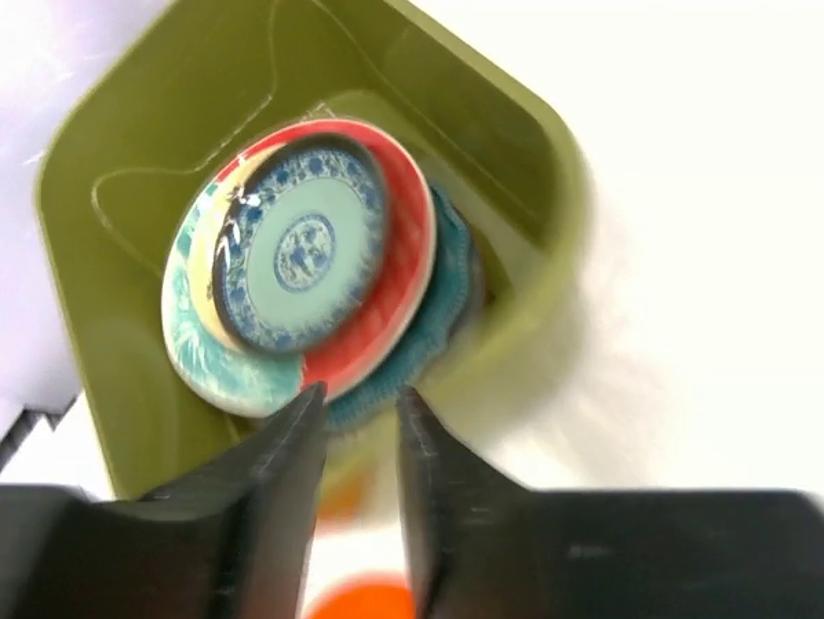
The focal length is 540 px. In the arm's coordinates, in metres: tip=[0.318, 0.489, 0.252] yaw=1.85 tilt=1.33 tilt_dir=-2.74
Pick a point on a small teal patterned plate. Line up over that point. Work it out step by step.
Small teal patterned plate: at (302, 240)
Going straight down, the gripper lands at: (535, 496)
Gap right in the image ≈ -0.113 m
Gap up in the image ≈ 0.157 m
Image right, in the arm's axes = (cos(yaw), sin(yaw)) = (cos(1.85), sin(1.85)) = (-0.276, 0.961)
Image up, in the arm's axes = (-sin(yaw), cos(yaw)) = (-0.961, -0.276)
Move = gap right × image right + gap up × image up = -0.113 × (-0.276, 0.961) + 0.157 × (-0.961, -0.276) = (-0.120, -0.152) m
Target = tip + move = (0.318, 0.489) + (-0.120, -0.152) = (0.198, 0.337) m
Length of the move = √((-0.120)² + (-0.152)²) = 0.194 m
Lined up to begin with (within 0.02 m)? 0.194 ≥ 0.02, so no
